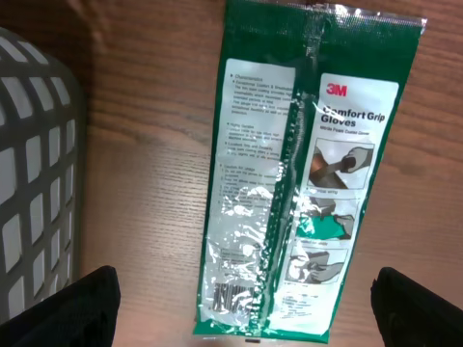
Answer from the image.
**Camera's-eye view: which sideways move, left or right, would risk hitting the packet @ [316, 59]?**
right

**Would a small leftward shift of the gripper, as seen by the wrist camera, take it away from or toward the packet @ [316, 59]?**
away from

